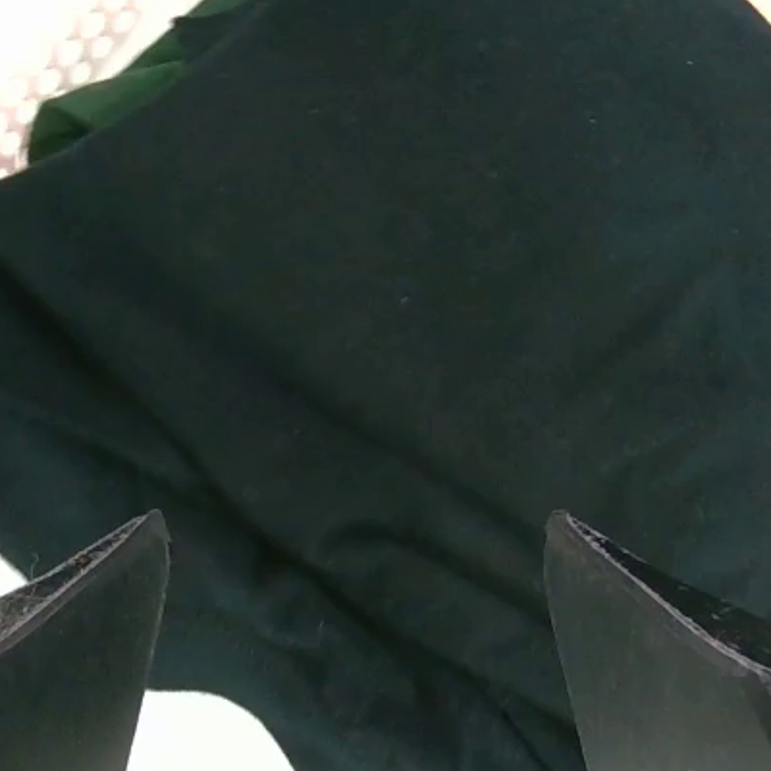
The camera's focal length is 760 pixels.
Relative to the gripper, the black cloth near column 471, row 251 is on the right.
